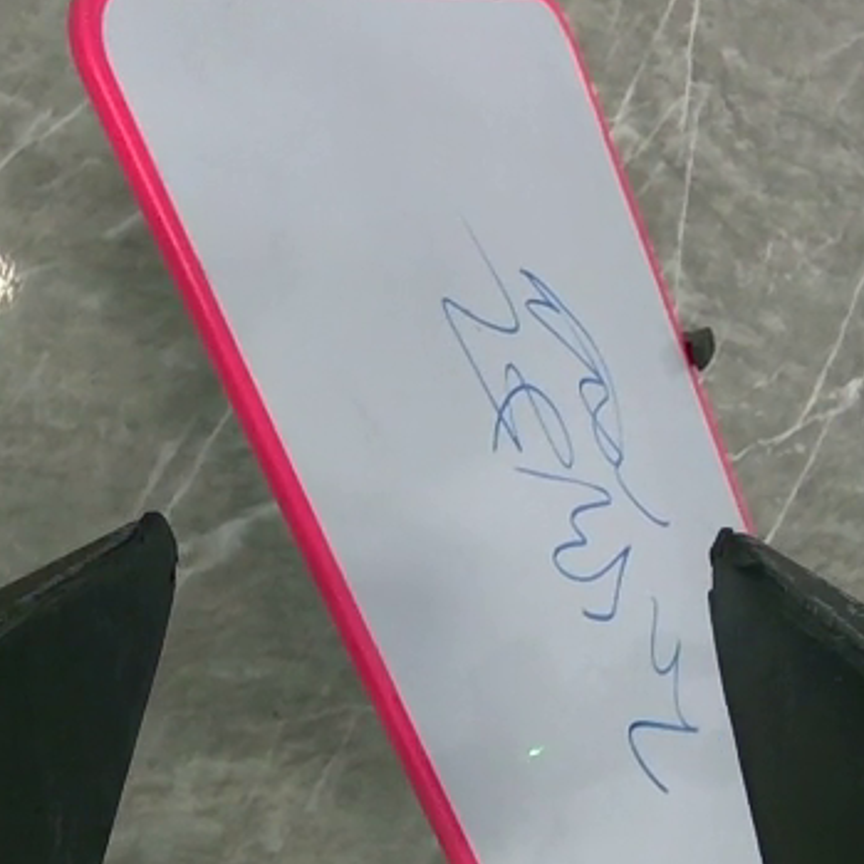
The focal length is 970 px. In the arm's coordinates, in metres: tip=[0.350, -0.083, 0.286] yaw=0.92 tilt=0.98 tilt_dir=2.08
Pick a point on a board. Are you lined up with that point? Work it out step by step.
Board: at (382, 280)
Where the gripper would land if lowered vertically: (266, 505)
Error right in the image: about 0.046 m
Error up in the image: about 0.059 m
Image right, in the arm's axes = (cos(yaw), sin(yaw)) = (cos(0.92), sin(0.92)) = (0.606, 0.796)
Image up, in the arm's axes = (-sin(yaw), cos(yaw)) = (-0.796, 0.606)
Move = error right * image right + error up * image up = 0.046 * (0.606, 0.796) + 0.059 * (-0.796, 0.606) = (-0.019, 0.072) m
New position = tip + move = (0.350, -0.083) + (-0.019, 0.072) = (0.331, -0.011) m
Length of the move = sqrt((-0.019)^2 + 0.072^2) = 0.074 m
Lined up (within 0.02 m)? 0.074 >= 0.02, so no
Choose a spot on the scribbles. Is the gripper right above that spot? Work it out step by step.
Scribbles: at (568, 454)
Where the gripper would land if lowered vertically: (266, 505)
Error right in the image: about 0.134 m
Error up in the image: about 0.008 m
Image right, in the arm's axes = (cos(yaw), sin(yaw)) = (cos(0.92), sin(0.92)) = (0.606, 0.796)
Image up, in the arm's axes = (-sin(yaw), cos(yaw)) = (-0.796, 0.606)
Move = error right * image right + error up * image up = 0.134 * (0.606, 0.796) + 0.008 * (-0.796, 0.606) = (0.075, 0.112) m
New position = tip + move = (0.350, -0.083) + (0.075, 0.112) = (0.425, 0.029) m
Length of the move = sqrt(0.075^2 + 0.112^2) = 0.135 m
Lined up (within 0.02 m)? 0.135 >= 0.02, so no
